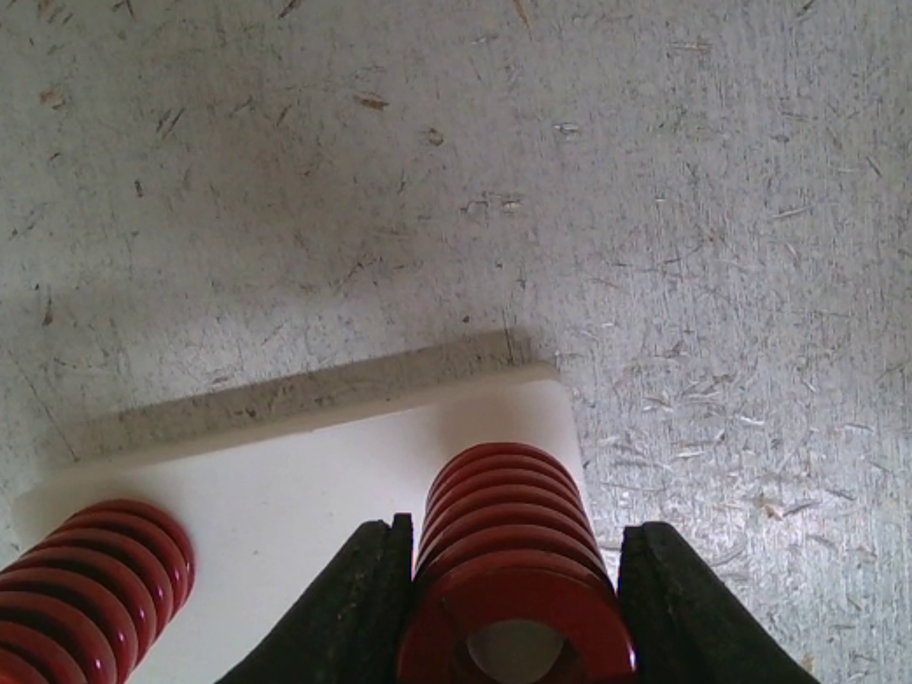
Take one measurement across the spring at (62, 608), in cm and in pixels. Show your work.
Physical span: about 2.7 cm
Edges: (8, 568), (135, 664)
Span in pixels = sqrt((135 - 8)^2 + (664 - 568)^2) = 159 px
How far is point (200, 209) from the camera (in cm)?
14.8
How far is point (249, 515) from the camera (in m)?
0.15
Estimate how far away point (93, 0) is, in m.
0.14
